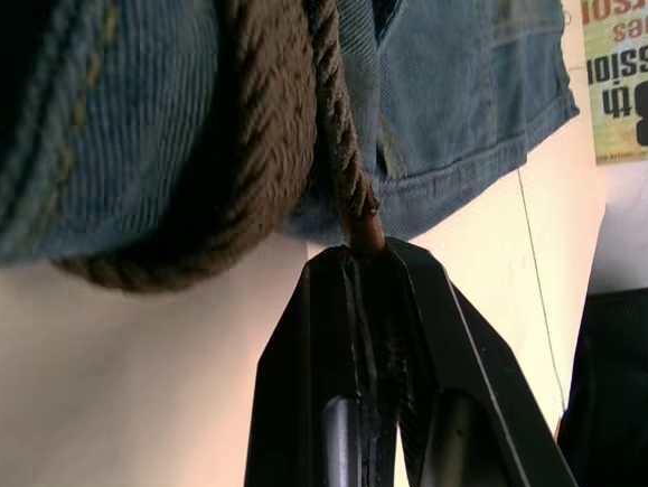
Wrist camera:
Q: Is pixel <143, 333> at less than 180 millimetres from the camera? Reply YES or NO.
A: YES
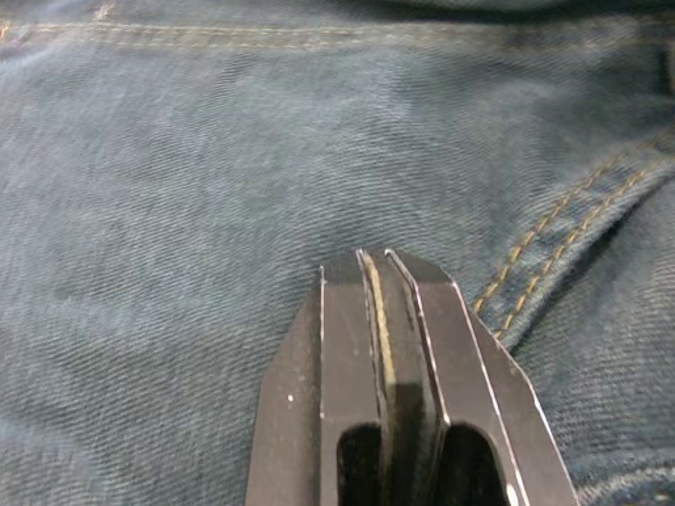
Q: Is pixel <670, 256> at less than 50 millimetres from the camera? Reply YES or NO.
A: NO
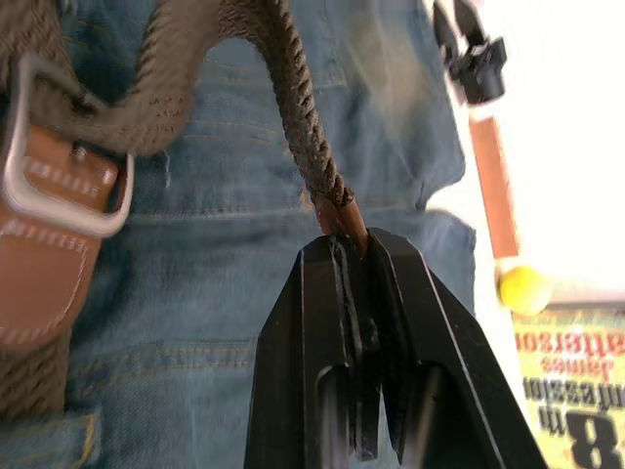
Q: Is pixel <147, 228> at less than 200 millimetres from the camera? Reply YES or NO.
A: YES
